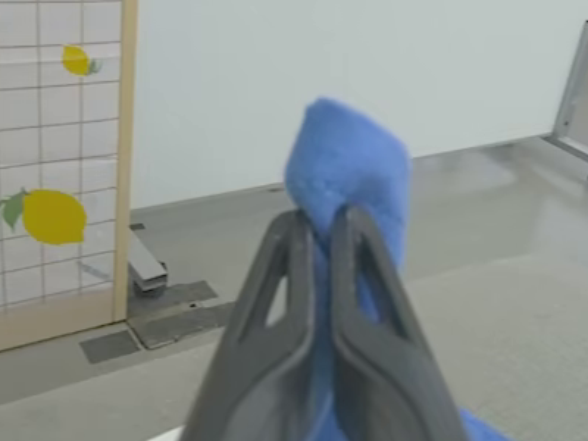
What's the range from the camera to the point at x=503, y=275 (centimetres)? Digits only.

67.9

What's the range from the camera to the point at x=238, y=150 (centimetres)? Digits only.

122.3

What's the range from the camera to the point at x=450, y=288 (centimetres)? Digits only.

63.7

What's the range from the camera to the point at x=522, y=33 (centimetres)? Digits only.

147.2

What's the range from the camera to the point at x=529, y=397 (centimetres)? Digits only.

51.5

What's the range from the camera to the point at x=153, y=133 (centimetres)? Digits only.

111.1

